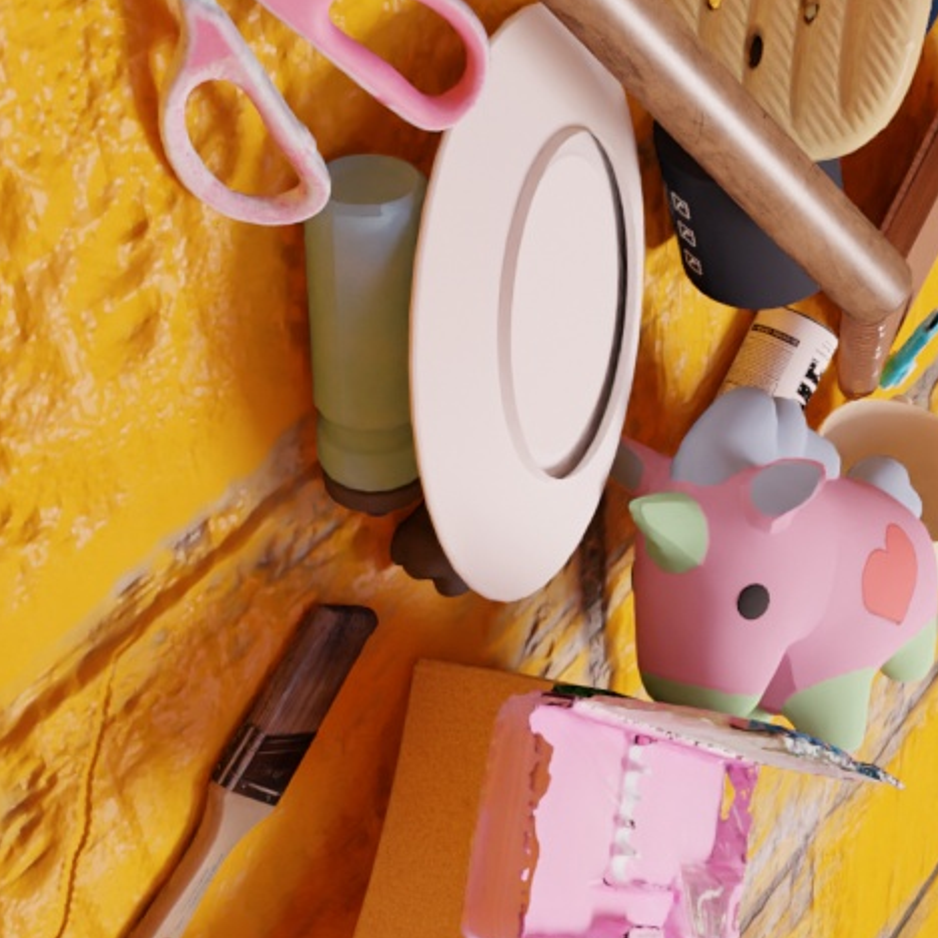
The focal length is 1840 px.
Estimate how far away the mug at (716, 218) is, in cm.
75.8
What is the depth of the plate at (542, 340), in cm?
64.3
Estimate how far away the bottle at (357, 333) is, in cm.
59.7
